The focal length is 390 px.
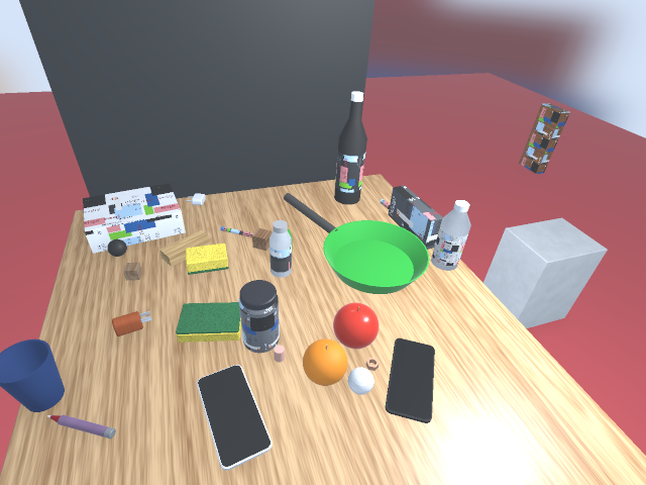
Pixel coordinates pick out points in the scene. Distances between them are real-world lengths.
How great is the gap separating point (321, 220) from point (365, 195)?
0.262 m

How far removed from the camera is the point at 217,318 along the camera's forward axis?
2.377 feet

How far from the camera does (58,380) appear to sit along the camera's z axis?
0.600 m

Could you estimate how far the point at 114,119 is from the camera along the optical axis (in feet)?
3.696

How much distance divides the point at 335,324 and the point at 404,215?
0.426 metres

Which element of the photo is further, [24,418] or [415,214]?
[415,214]

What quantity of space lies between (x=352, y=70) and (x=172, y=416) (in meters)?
1.111

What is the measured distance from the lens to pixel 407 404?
62.9 centimetres

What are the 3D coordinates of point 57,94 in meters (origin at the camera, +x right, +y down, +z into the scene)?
(-0.712, -0.396, 1.045)

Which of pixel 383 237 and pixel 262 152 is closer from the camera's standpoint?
pixel 383 237

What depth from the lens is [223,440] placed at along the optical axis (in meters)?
0.570

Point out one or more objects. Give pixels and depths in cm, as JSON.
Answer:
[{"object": "block", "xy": [180, 248], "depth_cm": 88.8}, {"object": "cube", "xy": [132, 271], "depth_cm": 82.0}, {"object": "bottle", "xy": [351, 155], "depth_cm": 102.9}, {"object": "pan", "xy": [370, 253], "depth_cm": 94.3}]

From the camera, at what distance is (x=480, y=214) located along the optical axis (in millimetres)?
2757

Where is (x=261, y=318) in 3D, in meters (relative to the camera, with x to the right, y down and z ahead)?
(-0.101, 0.126, 0.644)

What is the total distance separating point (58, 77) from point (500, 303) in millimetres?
1227

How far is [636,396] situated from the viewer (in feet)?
5.448

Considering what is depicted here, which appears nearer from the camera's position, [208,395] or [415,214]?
[208,395]

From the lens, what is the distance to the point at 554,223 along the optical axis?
186.8 centimetres
